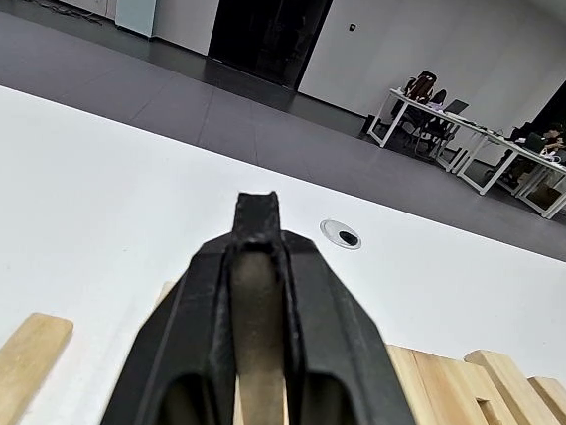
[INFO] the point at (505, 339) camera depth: 34.9 cm
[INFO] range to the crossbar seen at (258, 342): 7.1 cm
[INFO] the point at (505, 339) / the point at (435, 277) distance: 10.0 cm
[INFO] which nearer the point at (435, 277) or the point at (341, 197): The point at (435, 277)
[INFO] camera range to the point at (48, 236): 22.8 cm
